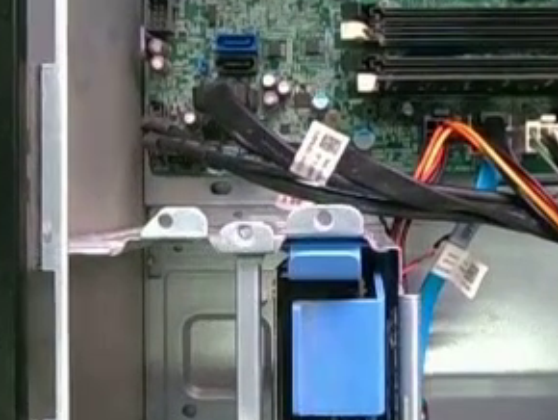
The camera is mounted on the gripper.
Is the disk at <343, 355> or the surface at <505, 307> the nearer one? the disk at <343, 355>
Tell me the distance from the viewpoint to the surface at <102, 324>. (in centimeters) 27.4 centimeters
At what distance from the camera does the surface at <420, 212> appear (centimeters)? 25.0 centimeters
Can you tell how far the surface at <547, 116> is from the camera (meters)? 0.284 meters
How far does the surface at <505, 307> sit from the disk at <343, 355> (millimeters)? 172 millimeters
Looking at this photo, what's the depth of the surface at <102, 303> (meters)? 0.275 meters
